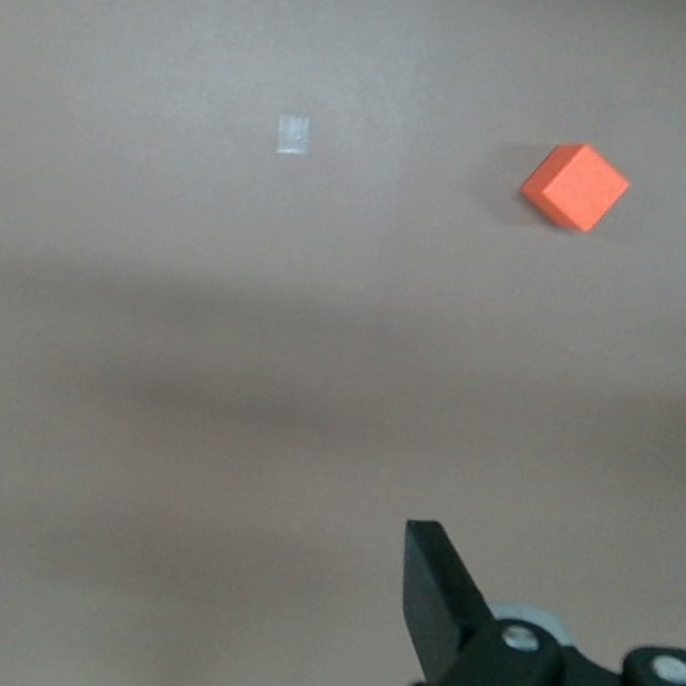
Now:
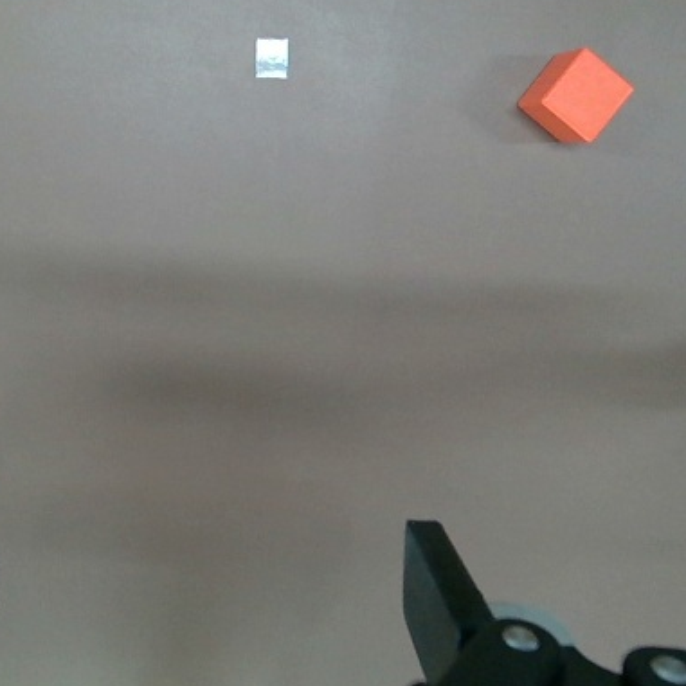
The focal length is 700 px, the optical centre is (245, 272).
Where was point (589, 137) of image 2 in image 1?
[585, 226]
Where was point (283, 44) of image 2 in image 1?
[304, 122]
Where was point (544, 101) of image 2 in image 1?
[545, 191]
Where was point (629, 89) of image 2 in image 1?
[625, 184]
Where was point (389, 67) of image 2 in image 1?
[402, 149]
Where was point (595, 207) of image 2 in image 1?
[589, 289]
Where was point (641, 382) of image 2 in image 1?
[627, 456]
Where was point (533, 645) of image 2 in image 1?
on the gripper
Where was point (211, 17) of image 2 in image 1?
[238, 93]
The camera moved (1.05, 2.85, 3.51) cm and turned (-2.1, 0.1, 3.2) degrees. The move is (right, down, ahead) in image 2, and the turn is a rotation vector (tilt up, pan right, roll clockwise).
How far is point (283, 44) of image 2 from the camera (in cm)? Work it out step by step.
Match in image 1: (304, 122)
Lens distortion: small
Without the rotation = (304, 122) rotated by (2.1, -0.1, -3.2) degrees = (294, 92)
Shift in y = 92 - 44 = 48 px
Pixels from centre = 92 - 272 = -180 px
Depth = (focal length * move down - pixels from centre * move ahead) / shift = (700 * 2.85 - (-180) * 3.51) / 48 = (1995 - (-631.8)) / 48 = 2626.8 / 48 = 54.7 cm
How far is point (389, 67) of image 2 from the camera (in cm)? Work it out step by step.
Match in image 1: (402, 149)
Lens distortion: small
Without the rotation = (402, 149) rotated by (2.1, -0.1, -3.2) degrees = (394, 114)
Shift in y = 114 - 67 = 47 px
Pixels from centre = 114 - 272 = -158 px
Depth = (focal length * move down - pixels from centre * move ahead) / shift = (700 * 2.85 - (-158) * 3.51) / 47 = (1995 - (-554.58)) / 47 = 2549.58 / 47 = 54.2 cm
